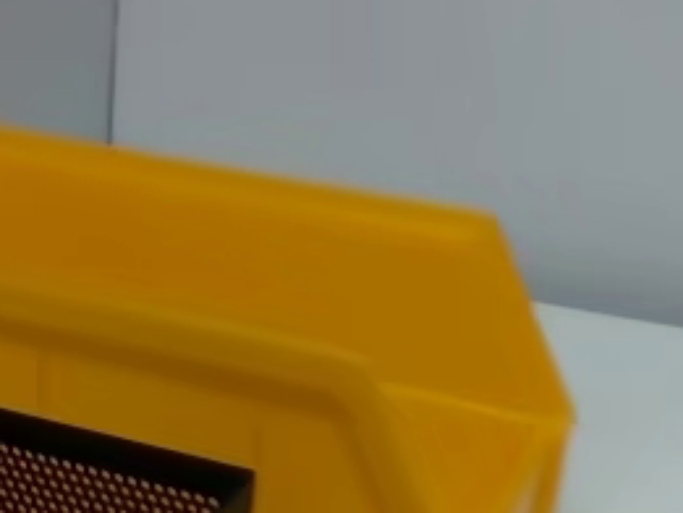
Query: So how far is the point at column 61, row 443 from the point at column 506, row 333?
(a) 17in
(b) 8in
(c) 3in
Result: (b) 8in
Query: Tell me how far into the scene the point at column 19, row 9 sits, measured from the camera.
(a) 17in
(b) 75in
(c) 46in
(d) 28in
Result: (d) 28in
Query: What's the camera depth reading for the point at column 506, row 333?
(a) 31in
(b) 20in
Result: (b) 20in
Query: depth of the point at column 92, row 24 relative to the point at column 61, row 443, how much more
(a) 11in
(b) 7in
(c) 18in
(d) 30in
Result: (c) 18in
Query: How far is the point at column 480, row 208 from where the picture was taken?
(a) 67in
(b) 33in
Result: (b) 33in
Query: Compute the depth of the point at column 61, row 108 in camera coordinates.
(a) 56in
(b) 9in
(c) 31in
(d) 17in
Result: (c) 31in
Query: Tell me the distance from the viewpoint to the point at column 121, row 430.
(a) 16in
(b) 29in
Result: (a) 16in
